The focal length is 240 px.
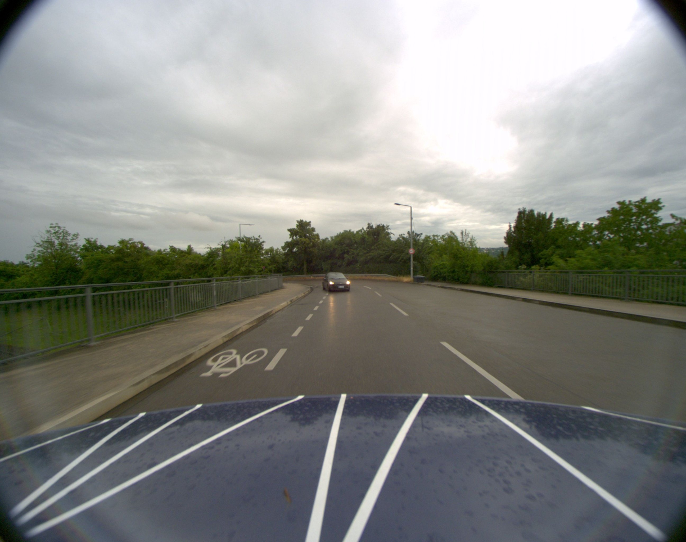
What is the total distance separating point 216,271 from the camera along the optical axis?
29.6m

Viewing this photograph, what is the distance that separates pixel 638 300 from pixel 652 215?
32.6 ft

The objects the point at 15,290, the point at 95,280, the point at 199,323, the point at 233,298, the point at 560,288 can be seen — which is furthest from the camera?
the point at 15,290

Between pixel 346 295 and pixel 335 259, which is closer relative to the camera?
pixel 346 295

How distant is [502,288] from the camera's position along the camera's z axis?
16.9 m

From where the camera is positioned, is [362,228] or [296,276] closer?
[296,276]

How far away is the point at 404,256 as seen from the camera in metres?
30.3

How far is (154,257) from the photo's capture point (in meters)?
30.3

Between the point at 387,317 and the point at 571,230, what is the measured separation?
53.6 ft

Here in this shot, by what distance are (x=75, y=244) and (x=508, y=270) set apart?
61.8 m

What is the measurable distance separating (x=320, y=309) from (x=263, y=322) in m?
3.07

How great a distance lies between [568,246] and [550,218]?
545cm

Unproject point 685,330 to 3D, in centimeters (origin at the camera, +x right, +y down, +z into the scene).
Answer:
(839, 138, 592)

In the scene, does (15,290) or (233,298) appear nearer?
(233,298)

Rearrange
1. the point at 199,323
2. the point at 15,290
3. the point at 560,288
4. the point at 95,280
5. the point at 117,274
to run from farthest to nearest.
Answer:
the point at 15,290 → the point at 95,280 → the point at 117,274 → the point at 560,288 → the point at 199,323

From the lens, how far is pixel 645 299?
33.9 ft

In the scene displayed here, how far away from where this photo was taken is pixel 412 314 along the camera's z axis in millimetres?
8833

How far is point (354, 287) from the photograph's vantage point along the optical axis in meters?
22.3

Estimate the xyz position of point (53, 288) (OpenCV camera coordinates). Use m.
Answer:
(-47.06, 2.39, 38.98)

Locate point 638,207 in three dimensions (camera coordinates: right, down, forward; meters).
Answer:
(17.67, -3.96, 14.46)

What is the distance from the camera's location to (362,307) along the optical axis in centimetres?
1057

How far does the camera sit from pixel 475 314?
28.5 ft

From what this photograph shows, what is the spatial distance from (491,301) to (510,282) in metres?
5.44
